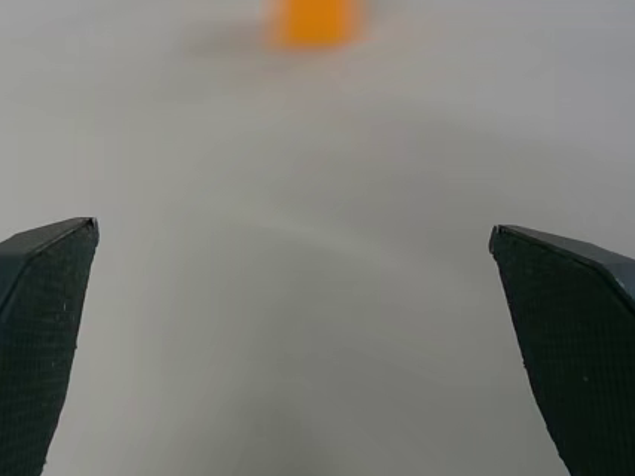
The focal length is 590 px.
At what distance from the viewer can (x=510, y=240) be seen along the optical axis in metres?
0.10

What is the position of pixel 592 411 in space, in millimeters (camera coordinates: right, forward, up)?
(34, 78, -22)

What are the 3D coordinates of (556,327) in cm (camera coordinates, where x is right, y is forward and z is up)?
(3.3, 8.6, -1.2)

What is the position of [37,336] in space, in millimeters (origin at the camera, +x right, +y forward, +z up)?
(-36, 72, -13)

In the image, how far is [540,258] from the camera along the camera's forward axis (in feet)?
0.29

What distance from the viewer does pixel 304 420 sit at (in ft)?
0.37

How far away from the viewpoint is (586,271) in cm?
7.8

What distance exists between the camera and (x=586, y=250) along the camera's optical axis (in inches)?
3.29

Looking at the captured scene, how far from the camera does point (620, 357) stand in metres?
0.07

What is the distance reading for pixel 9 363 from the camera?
64mm

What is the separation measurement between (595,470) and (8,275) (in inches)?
2.96

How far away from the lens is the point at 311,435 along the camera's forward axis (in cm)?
10.8

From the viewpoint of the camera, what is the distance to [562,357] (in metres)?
0.09

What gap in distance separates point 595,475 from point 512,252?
34 mm
